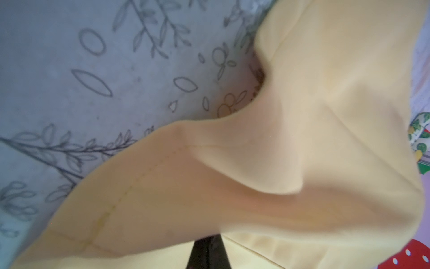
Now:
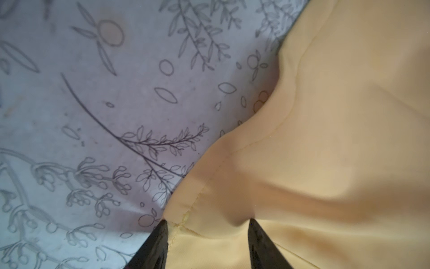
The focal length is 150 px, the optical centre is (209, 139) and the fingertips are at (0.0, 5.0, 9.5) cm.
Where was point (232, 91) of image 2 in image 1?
[192, 89]
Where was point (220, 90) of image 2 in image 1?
[177, 85]
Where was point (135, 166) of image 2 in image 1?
[42, 181]
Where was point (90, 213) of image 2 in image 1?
out of view
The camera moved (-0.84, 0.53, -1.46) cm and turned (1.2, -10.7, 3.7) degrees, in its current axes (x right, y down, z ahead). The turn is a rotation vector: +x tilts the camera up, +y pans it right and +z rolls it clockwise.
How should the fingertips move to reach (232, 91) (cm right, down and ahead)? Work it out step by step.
Same point in image 1: (192, 89)
Lens distortion: small
Without the rotation = (192, 89) rotated by (-1.2, 10.7, -3.7) degrees = (217, 93)
Parallax in x = 217 - 232 = -15 px
Pixels from centre = 217 - 209 = 8 px
Depth = (focal length * move right - pixels from centre * move ahead) / parallax = (150 * (-0.84) - 8 * (-1.46)) / (-15) = (-126 - (-11.68)) / (-15) = -114.32 / (-15) = 7.6 cm
Right of the camera = (x - centre x) * depth / focal length = (232 - 209) * 7.6 / 150 = 1.2 cm
Down from the camera = (y - centre y) * depth / focal length = (91 - 139) * 7.6 / 150 = -2.4 cm
Offset = (right, down, depth) - fingertips = (1.2, -2.4, 7.6) - (0.0, 5.0, 9.5) = (1.2, -7.4, -1.9) cm
Would closing now pinch that exact spot? no
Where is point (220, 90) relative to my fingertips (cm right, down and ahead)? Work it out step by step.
Same point in image 1: (177, 85)
Lens distortion: small
Without the rotation = (177, 85) rotated by (-1.2, 10.7, -3.7) degrees = (202, 91)
Parallax in x = 202 - 220 = -18 px
Pixels from centre = 202 - 209 = -7 px
Depth = (focal length * move right - pixels from centre * move ahead) / parallax = (150 * (-0.84) - (-7) * (-1.46)) / (-18) = (-126 - 10.22) / (-18) = -136.22 / (-18) = 7.6 cm
Right of the camera ≈ 0.6 cm
Down from the camera ≈ -2.3 cm
Offset = (right, down, depth) - fingertips = (0.6, -2.3, 7.6) - (0.0, 5.0, 9.5) = (0.6, -7.3, -1.9) cm
Would closing now pinch that exact spot? no
